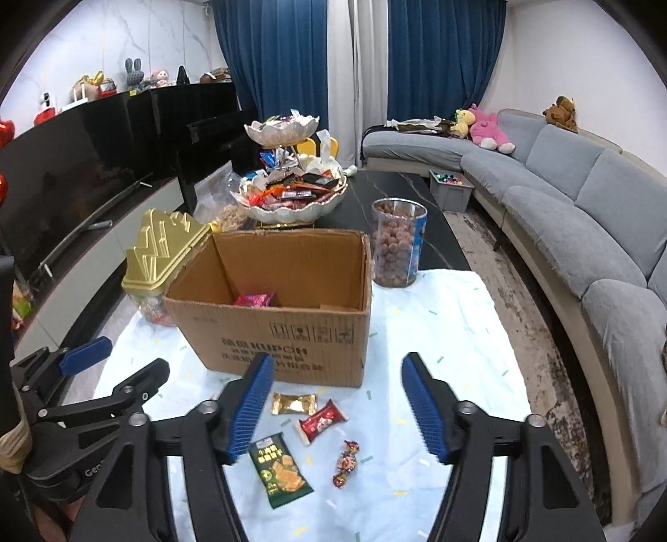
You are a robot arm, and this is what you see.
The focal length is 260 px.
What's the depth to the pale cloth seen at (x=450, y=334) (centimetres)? Approximately 38.5 centimetres
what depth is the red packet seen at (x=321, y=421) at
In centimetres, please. Approximately 27.7 centimetres
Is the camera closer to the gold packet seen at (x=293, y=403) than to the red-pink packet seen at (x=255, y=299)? Yes
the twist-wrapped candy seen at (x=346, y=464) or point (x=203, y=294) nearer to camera The twist-wrapped candy seen at (x=346, y=464)
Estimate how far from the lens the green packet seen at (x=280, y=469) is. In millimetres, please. Approximately 235 millimetres
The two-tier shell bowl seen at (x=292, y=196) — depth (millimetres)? Approximately 541 millimetres
